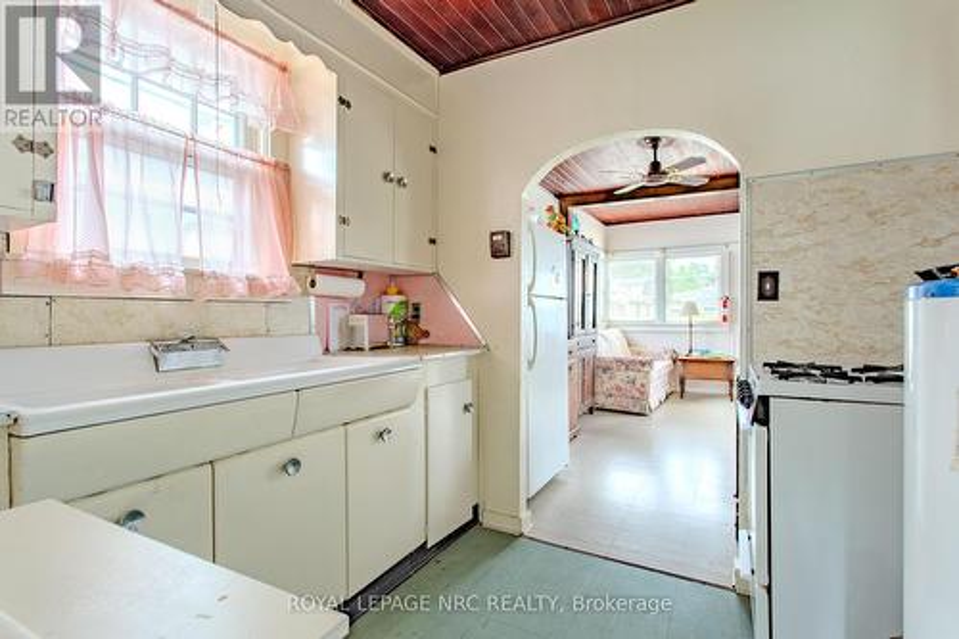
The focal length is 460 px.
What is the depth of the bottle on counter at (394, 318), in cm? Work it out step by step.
Opposite edges: (394, 283), (394, 346)
Actual span ≈ 38.0 cm
Span in the image = 346 - 283 = 63 px
Depth = focal length * actual span / span in the image = 460 * 38.0 / 63 = 277.5 cm
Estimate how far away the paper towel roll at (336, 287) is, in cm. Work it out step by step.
Opposite edges: (306, 284), (365, 288)
Actual span ≈ 29.7 cm
Span in the image = sqrt((365 - 306)^2 + (288 - 284)^2) = 59 px
Depth = focal length * actual span / span in the image = 460 * 29.7 / 59 = 231.6 cm
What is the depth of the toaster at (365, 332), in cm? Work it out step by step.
Opposite edges: (347, 332), (388, 332)
Actual span ≈ 22.8 cm
Span in the image = 388 - 347 = 41 px
Depth = focal length * actual span / span in the image = 460 * 22.8 / 41 = 255.8 cm
